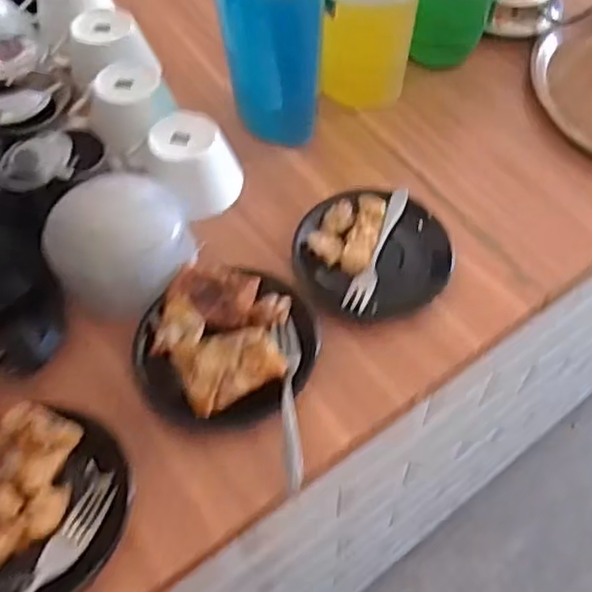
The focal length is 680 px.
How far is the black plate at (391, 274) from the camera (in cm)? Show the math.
Endpoints: (292, 255), (454, 255)
Actual size ≈ 14.6 cm
Apparent size = 454 - 292 = 162 px
Depth = focal length * actual size / apparent size = 680 * 14.6 / 162 = 61.3 cm
